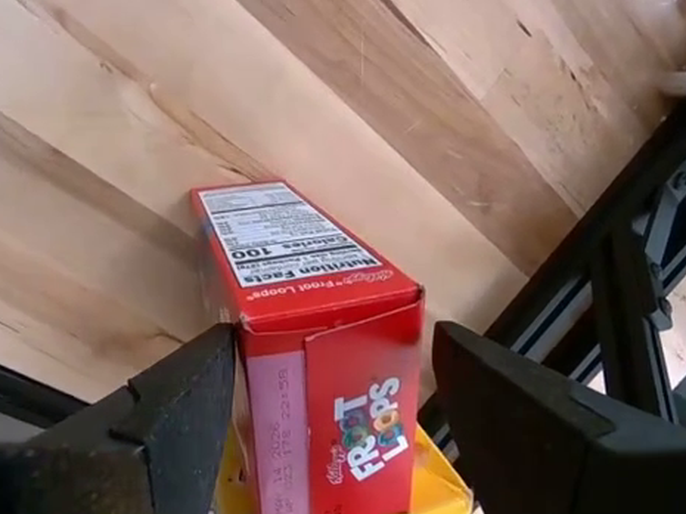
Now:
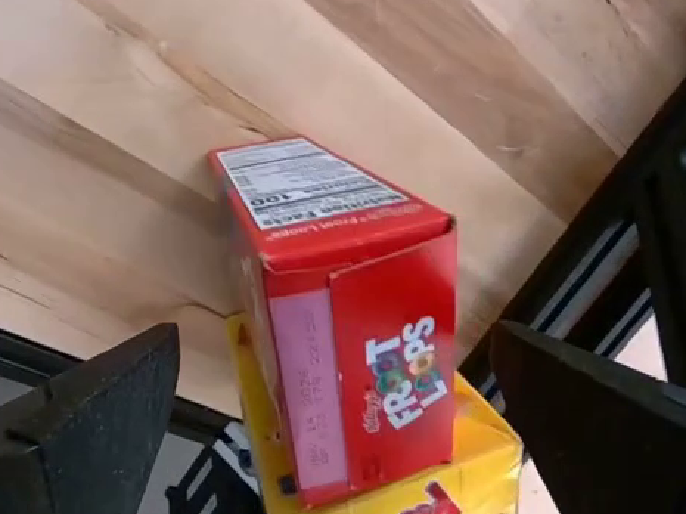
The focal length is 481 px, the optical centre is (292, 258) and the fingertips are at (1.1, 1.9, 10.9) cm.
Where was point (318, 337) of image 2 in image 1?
[290, 394]
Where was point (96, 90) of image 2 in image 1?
[84, 123]
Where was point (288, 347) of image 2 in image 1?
[261, 403]
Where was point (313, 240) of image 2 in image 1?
[291, 302]
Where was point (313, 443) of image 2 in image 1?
[279, 493]
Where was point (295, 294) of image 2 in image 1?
[272, 354]
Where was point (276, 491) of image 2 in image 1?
out of view
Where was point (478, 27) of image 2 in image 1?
[455, 91]
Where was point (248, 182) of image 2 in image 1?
[230, 230]
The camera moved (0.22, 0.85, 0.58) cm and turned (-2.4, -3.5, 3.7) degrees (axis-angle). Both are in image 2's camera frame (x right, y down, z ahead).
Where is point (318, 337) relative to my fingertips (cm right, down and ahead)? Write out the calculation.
In image 1: (290, 394)
Lens distortion: small
With the camera's turn undone = (290, 394) rotated by (2.4, 3.5, -3.7) degrees = (327, 372)
Disparity in y = 372 - 337 = 35 px
Pixels from centre = 372 - 258 = 114 px
Depth = (focal length * move down - pixels from centre * move ahead) / disparity = (481 * 0.85 - 114 * 0.58) / 35 = (408.85 - 66.12) / 35 = 342.73 / 35 = 9.8 cm
Right of the camera = (x - centre x) * depth / focal length = (318 - 292) * 9.8 / 481 = 0.5 cm
Down from the camera = (y - centre y) * depth / focal length = (337 - 258) * 9.8 / 481 = 1.6 cm
Offset = (right, down, depth) - fingertips = (0.5, 1.6, 9.8) - (1.1, 1.9, 10.9) = (-0.6, -0.3, -1.1) cm
Is that point where the fingertips would close? yes
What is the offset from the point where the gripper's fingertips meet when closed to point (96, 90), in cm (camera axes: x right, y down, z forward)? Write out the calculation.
In image 1: (84, 123)
Lens distortion: small
With the camera's turn undone = (84, 123) rotated by (2.4, 3.5, -3.7) degrees = (107, 117)
Disparity in y = 117 - 90 = 27 px
Pixels from centre = 117 - 258 = -141 px
Depth = (focal length * move down - pixels from centre * move ahead) / disparity = (481 * 0.85 - (-141) * 0.58) / 27 = (408.85 - (-81.78)) / 27 = 490.63 / 27 = 18.2 cm
Right of the camera = (x - centre x) * depth / focal length = (96 - 292) * 18.2 / 481 = -7.4 cm
Down from the camera = (y - centre y) * depth / focal length = (90 - 258) * 18.2 / 481 = -6.4 cm
Offset = (right, down, depth) - fingertips = (-7.4, -6.4, 18.2) - (1.1, 1.9, 10.9) = (-8.5, -8.3, 7.3) cm
Is that point where the fingertips would close? no
